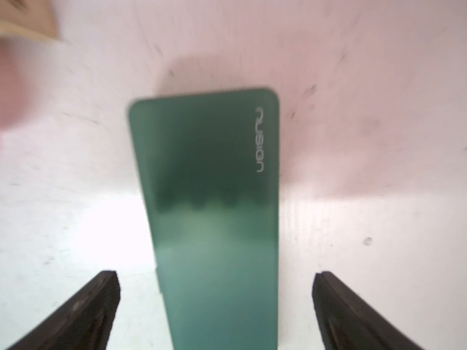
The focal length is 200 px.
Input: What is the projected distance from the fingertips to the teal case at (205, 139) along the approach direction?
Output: Looks like 0.024 metres.
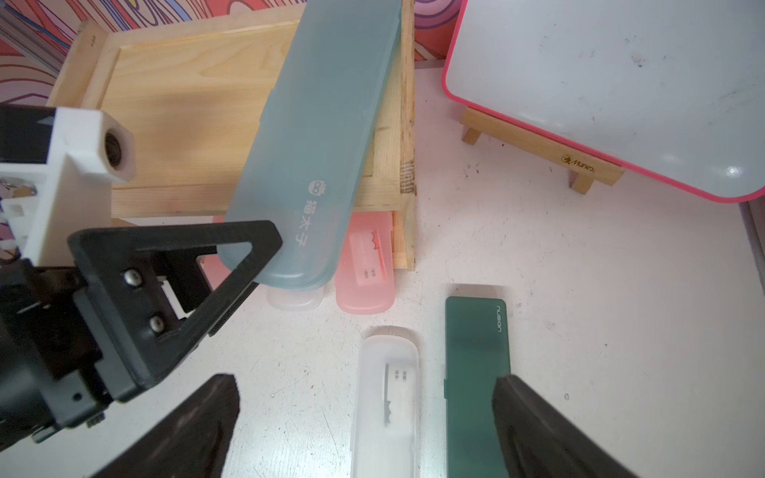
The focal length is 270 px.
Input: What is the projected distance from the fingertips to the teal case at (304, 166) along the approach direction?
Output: Looks like 0.102 metres.
